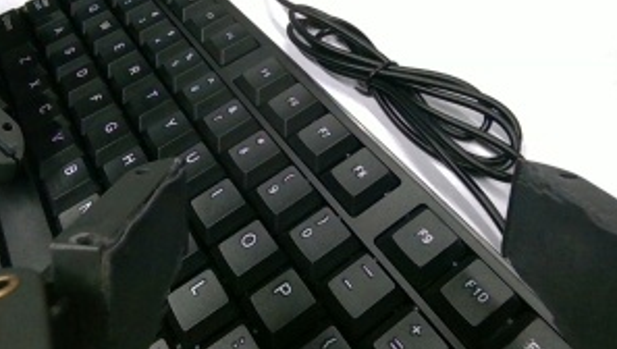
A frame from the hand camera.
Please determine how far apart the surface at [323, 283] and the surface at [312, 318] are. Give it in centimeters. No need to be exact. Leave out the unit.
1

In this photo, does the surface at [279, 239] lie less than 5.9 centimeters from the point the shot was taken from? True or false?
False.

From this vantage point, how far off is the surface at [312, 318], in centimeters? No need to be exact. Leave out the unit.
12

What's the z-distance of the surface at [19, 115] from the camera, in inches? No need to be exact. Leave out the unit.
7

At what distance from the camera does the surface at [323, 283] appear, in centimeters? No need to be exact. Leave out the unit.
12

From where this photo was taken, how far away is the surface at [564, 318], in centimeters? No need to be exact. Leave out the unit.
8

